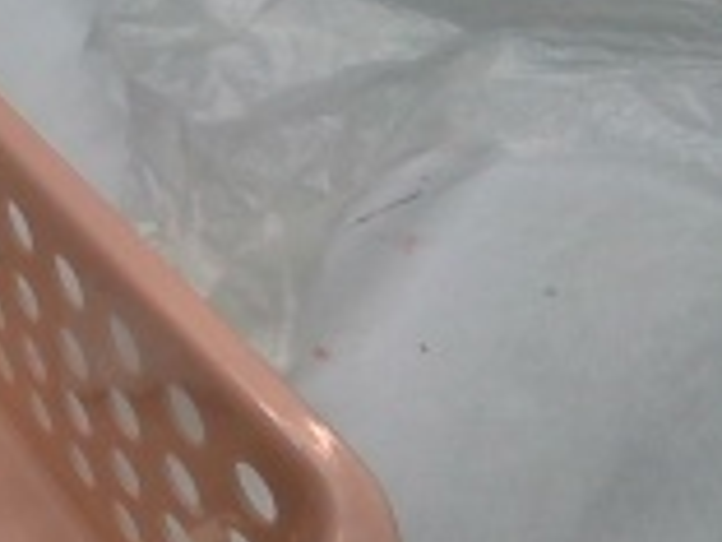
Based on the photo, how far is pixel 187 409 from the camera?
0.132 m

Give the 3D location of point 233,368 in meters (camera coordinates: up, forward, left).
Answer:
(-0.012, 0.121, 0.016)

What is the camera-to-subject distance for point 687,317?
25.0cm

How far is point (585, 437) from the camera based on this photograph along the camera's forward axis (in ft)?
0.728

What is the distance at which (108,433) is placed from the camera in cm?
15.9

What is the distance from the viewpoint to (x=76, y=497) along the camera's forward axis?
7.39 inches

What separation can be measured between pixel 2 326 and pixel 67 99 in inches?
4.74

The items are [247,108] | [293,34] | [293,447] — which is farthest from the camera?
[293,34]

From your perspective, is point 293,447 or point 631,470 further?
point 631,470

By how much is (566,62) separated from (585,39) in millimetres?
15

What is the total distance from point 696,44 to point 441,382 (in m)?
0.162

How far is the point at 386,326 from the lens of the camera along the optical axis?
0.237 m

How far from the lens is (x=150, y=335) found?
131 mm

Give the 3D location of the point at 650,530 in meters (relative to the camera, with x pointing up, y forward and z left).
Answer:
(-0.052, 0.208, -0.056)

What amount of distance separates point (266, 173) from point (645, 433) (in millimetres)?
114

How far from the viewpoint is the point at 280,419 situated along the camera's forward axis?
11.7 centimetres

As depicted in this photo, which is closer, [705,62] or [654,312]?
[654,312]

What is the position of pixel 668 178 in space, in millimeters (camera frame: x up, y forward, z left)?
(25, 284, -81)

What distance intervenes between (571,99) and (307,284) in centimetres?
10.8

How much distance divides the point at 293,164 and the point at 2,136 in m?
0.133

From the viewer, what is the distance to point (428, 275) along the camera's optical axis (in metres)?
0.250

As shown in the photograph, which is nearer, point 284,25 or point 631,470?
point 631,470

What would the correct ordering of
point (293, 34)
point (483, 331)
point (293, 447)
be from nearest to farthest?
point (293, 447)
point (483, 331)
point (293, 34)
